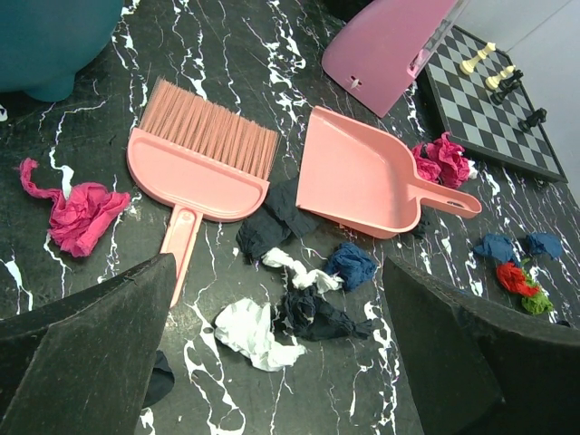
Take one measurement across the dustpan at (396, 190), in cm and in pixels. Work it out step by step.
Actual size ≈ 19.3 cm
Edges: (303, 154), (467, 218)
Apparent size = √((467 - 303)² + (218 - 154)²) = 176 px
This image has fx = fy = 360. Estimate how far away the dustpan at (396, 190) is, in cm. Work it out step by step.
Depth = focal length × actual size / apparent size = 360 × 19.3 / 176 = 39.5 cm
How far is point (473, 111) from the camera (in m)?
0.557
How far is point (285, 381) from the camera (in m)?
0.265
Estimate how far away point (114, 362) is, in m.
0.096
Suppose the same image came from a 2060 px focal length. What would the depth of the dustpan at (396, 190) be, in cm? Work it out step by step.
Depth = focal length × actual size / apparent size = 2060 × 19.3 / 176 = 225.9 cm
